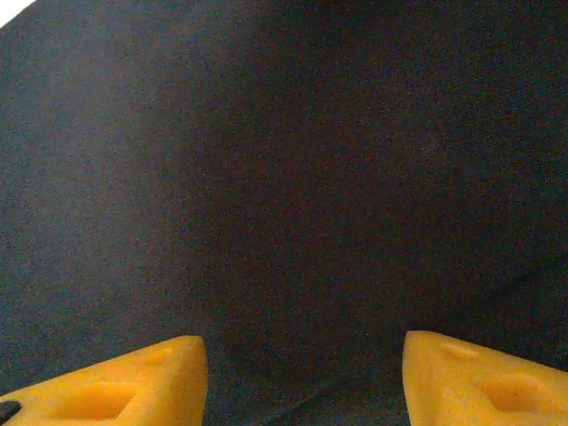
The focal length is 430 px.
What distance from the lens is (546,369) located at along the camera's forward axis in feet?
0.230

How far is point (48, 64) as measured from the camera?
120mm

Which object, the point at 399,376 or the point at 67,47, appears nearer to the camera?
the point at 399,376

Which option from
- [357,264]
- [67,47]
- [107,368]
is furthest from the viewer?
[67,47]

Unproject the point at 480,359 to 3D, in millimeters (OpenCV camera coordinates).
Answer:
(34, 26, 74)

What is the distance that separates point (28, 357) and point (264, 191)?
97 millimetres

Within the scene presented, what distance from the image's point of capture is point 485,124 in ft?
0.281

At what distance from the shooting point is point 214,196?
10.6 cm

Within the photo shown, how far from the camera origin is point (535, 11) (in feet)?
0.253

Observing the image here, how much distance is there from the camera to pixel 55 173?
4.77 inches

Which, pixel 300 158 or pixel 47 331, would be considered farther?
pixel 47 331

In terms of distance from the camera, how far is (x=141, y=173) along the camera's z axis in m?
0.112

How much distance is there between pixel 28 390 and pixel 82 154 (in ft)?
0.221

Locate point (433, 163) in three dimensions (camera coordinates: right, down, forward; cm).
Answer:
(3.2, -1.0, 9.0)

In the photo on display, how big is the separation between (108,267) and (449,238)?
0.088m

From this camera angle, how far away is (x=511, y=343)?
8.9 cm

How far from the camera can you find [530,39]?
0.259 feet

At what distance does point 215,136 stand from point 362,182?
37 millimetres

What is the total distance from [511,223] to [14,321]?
14.4 centimetres

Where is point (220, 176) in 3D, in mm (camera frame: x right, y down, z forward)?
(-16, -9, 105)

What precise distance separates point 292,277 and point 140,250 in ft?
0.140

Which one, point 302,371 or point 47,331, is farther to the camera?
point 47,331

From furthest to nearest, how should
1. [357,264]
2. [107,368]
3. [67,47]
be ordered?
1. [67,47]
2. [357,264]
3. [107,368]
